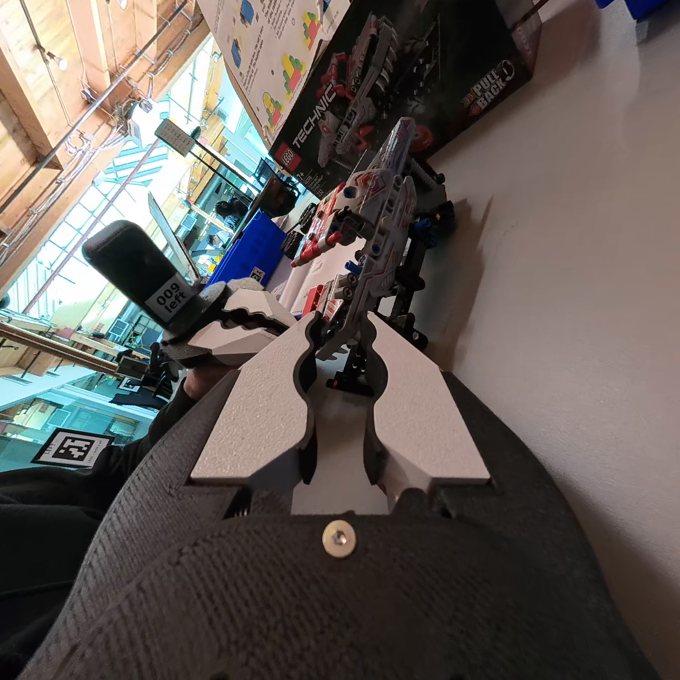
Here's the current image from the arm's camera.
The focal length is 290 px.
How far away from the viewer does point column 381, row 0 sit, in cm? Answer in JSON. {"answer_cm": 22.1}
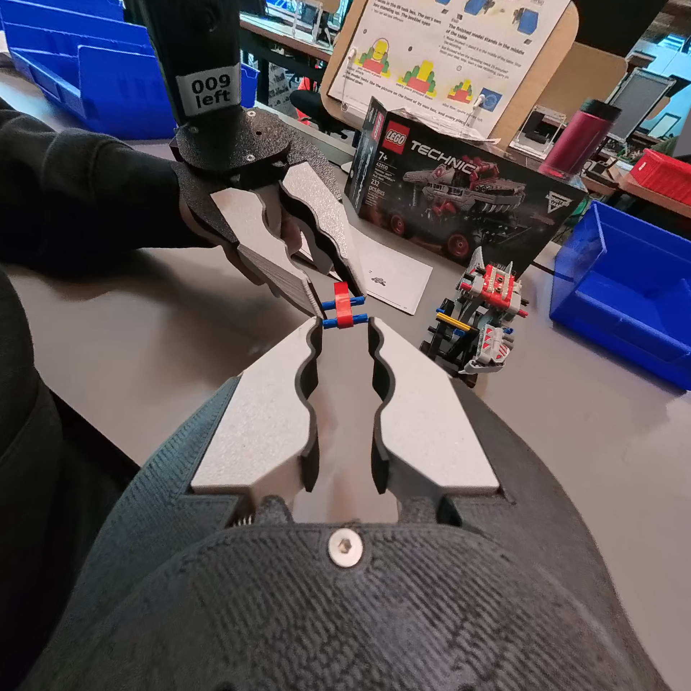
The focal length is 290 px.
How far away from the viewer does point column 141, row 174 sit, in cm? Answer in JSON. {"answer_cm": 22.5}
